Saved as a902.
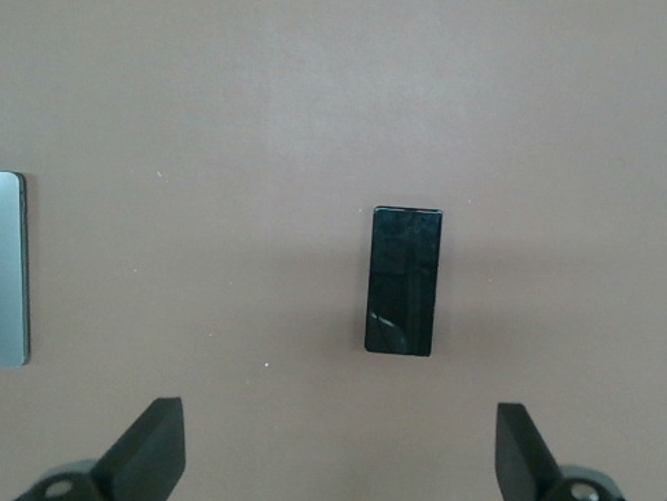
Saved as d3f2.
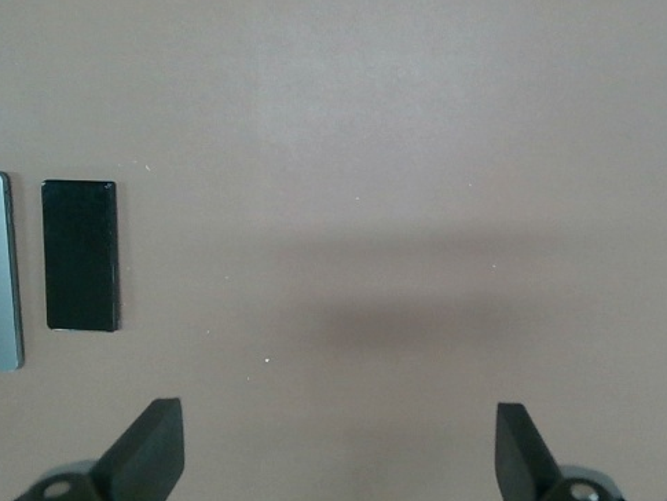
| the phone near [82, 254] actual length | 15.5 centimetres |
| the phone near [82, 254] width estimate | 7.5 centimetres |
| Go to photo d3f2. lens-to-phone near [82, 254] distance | 54.1 centimetres |
